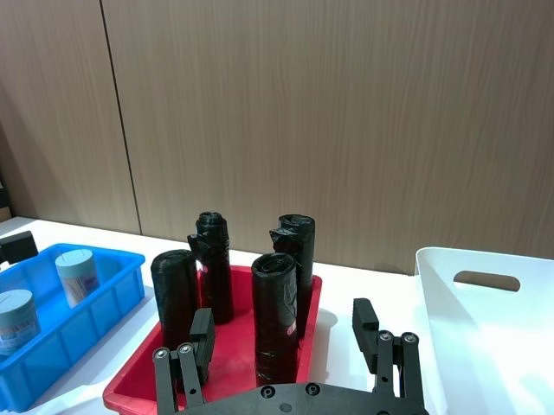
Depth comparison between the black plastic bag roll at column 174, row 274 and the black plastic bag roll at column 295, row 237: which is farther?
The black plastic bag roll at column 295, row 237
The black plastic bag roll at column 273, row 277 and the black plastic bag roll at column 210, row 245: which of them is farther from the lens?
The black plastic bag roll at column 210, row 245
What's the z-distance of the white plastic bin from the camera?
About 17.1 inches
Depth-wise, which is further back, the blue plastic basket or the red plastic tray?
The blue plastic basket
